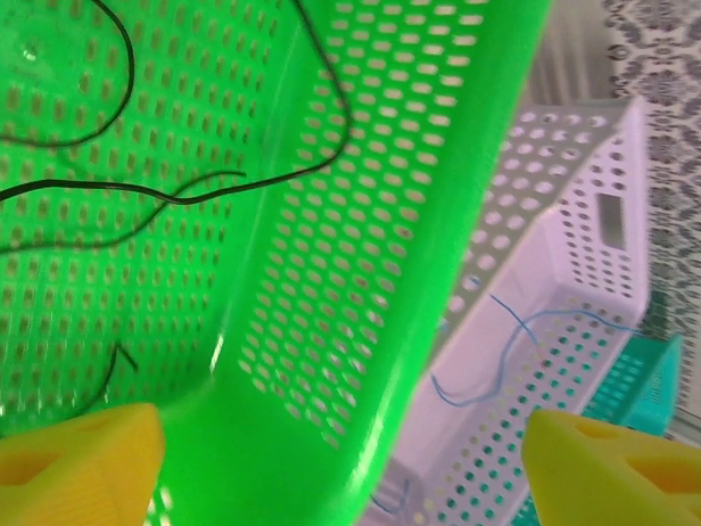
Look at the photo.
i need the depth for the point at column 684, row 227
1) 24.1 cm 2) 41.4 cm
2
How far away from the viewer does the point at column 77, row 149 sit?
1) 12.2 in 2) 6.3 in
2
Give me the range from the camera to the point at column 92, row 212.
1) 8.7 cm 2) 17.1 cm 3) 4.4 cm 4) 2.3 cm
2
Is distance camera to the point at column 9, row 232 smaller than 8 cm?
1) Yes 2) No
2
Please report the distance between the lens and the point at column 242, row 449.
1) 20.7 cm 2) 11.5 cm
1
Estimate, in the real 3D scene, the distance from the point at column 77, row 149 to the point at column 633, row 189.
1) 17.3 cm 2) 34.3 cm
2
